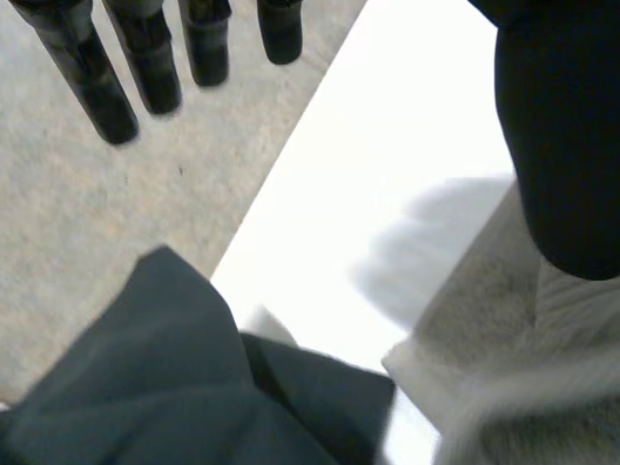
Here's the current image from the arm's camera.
**Question:** How far from the camera would you say point x=209, y=101 is? (Unit: cm)
**Answer:** 56.1 centimeters

**Question:** How far is point x=376, y=251 located from point x=376, y=229? (Unit: cm)
**Answer:** 1.7 centimeters

**Question:** Estimate the camera's range to point x=180, y=459. (Unit: cm)
**Answer:** 13.2 centimeters

